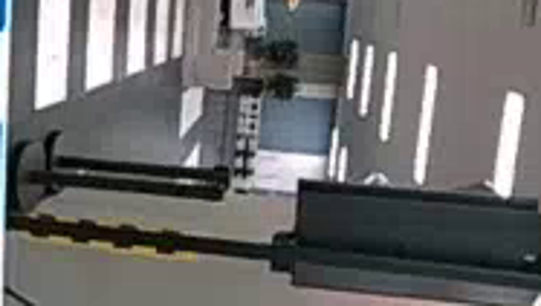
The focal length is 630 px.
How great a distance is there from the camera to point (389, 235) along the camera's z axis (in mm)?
1936

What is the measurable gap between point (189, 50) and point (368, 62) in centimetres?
309.7

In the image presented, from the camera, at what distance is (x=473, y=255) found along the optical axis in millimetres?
1930

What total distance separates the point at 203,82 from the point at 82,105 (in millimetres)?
4459

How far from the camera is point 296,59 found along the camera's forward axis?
32.534 ft

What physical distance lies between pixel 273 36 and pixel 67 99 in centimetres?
694.8

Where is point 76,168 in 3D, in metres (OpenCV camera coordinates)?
(-0.926, 0.077, 2.905)

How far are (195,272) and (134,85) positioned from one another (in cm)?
231.5

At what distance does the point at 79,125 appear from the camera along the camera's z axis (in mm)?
3455

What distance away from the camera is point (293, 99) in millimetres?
10164

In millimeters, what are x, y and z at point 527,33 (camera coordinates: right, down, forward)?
(1745, -840, 4530)

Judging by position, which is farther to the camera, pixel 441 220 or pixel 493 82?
pixel 493 82

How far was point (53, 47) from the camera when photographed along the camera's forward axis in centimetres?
288.7

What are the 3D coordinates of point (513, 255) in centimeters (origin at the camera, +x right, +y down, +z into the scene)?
(68.2, 28.8, 193.5)

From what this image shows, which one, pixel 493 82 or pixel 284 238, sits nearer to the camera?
pixel 284 238

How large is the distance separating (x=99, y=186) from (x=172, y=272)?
1.612ft

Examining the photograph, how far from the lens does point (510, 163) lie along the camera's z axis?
4.597 m

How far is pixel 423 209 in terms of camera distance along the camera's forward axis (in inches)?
77.47

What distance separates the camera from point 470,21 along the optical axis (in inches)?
229.64

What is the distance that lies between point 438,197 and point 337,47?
319.69 inches
